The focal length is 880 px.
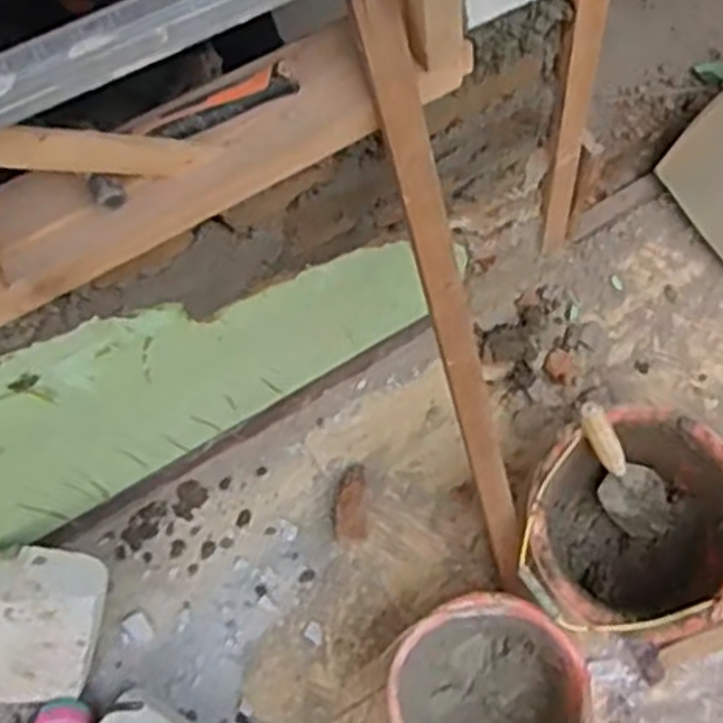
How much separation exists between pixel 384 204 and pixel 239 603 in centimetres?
68.9

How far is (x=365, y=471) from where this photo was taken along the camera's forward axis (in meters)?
1.427

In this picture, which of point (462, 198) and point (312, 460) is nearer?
point (462, 198)

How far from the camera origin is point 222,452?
1.418 metres

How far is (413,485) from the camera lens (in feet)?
4.641

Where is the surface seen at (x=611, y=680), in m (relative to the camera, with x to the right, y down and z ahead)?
(0.364, 0.455, 1.280)

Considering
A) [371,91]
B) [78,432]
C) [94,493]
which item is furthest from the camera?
[94,493]

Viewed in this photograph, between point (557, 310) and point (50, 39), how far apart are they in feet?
3.430

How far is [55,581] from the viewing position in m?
1.206

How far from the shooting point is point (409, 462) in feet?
4.681

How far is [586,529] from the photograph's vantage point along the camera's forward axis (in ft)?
4.357

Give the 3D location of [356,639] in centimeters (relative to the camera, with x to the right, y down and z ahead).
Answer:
(-0.2, 40.7, 135.0)

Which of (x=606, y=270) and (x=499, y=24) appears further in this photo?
(x=606, y=270)

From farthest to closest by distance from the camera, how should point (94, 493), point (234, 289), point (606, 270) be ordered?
1. point (606, 270)
2. point (94, 493)
3. point (234, 289)

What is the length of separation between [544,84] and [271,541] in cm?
82.0

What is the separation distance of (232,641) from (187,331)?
558 mm

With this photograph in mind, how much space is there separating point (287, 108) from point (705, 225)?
3.107 feet

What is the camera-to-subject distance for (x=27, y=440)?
1072 mm

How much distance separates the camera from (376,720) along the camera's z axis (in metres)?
1.310

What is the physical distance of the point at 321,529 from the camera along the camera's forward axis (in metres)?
1.412

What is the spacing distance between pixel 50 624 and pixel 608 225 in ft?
3.488

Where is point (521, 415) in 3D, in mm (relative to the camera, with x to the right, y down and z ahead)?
(263, 84, 1421)
